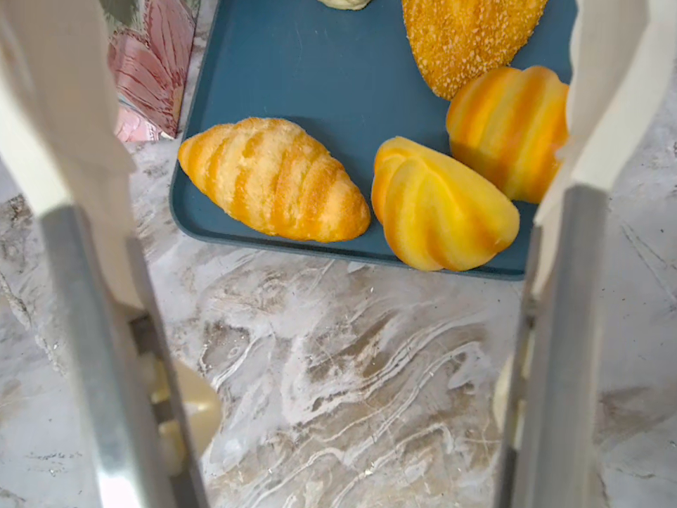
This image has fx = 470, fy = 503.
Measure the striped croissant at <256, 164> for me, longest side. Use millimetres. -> My estimate is 108 mm.
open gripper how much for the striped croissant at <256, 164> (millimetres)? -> Probably around 65 mm.
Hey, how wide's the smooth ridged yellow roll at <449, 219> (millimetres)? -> roughly 77 mm
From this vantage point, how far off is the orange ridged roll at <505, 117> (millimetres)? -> Estimated at 246 mm.
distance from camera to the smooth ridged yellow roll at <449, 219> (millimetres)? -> That's 229 mm.
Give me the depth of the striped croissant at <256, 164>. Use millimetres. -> About 278 mm from the camera.
